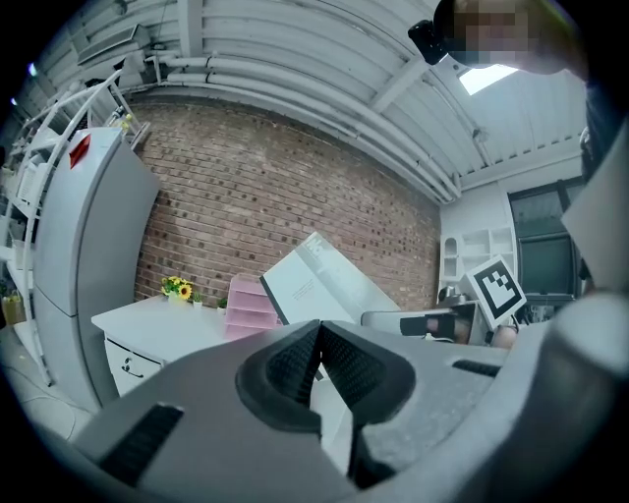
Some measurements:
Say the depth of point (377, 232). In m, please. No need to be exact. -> 1.42
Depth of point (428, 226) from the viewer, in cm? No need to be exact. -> 184
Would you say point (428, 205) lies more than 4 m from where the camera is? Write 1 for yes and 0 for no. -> 0
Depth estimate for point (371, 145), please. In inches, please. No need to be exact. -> 52
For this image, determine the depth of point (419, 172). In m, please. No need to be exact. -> 1.47
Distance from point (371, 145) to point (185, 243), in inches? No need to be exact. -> 74
